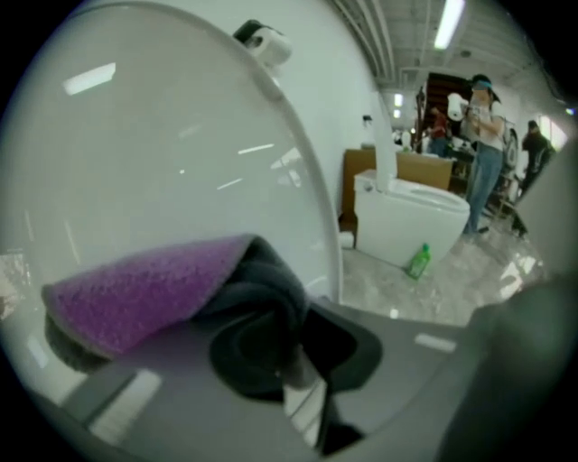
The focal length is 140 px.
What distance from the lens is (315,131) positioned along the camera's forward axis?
0.596 m

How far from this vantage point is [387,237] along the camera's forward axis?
0.687 metres

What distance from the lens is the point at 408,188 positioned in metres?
0.639

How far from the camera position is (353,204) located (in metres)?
1.057

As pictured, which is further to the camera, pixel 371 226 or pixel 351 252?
pixel 351 252

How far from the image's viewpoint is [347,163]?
0.948 metres

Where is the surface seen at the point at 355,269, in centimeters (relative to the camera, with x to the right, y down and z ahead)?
(40.6, 22.8, 76.5)

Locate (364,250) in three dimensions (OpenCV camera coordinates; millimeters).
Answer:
(514, 126, 850)

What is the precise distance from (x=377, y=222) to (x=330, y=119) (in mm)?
682

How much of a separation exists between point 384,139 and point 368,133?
4.531 feet

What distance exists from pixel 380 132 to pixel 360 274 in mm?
754

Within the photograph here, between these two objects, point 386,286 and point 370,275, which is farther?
point 370,275

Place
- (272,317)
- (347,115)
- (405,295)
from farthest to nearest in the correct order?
(347,115)
(405,295)
(272,317)

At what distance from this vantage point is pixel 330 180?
85.1cm

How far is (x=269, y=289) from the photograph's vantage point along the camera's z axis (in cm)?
8.5

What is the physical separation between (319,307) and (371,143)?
119.8 cm

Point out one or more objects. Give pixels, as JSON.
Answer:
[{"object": "cloth", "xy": [145, 290]}, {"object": "lid", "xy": [163, 136]}]

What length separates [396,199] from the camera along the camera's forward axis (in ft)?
1.848
